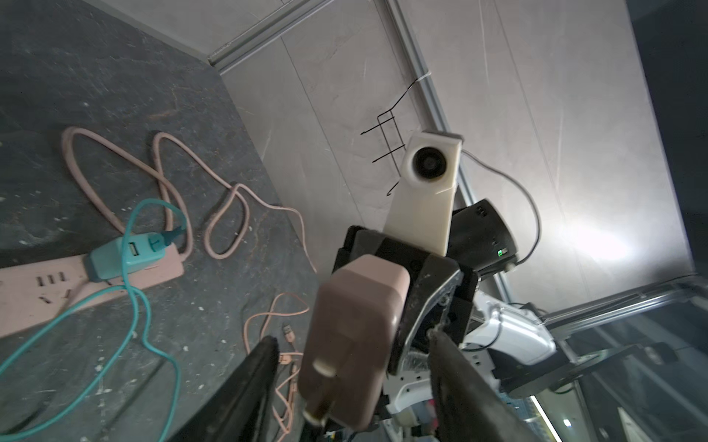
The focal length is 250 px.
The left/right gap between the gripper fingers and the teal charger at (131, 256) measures 196 millimetres left.
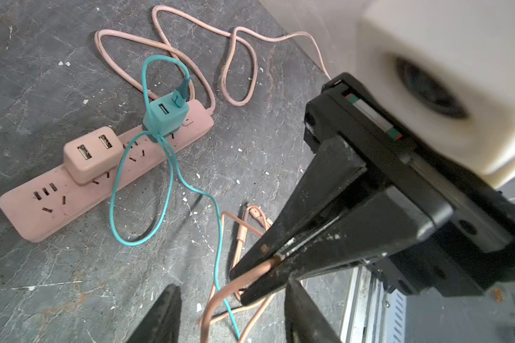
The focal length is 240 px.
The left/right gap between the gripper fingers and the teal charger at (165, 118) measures 68 millimetres left.
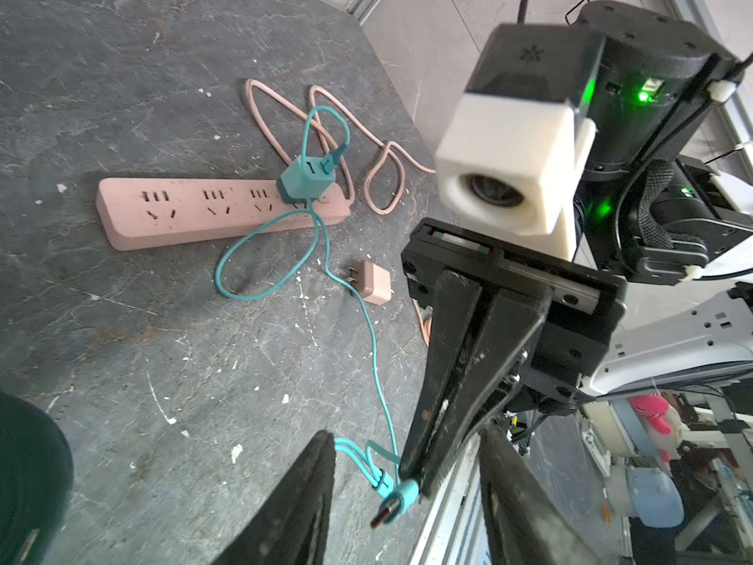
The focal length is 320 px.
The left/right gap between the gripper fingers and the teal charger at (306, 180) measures 96 millimetres left.
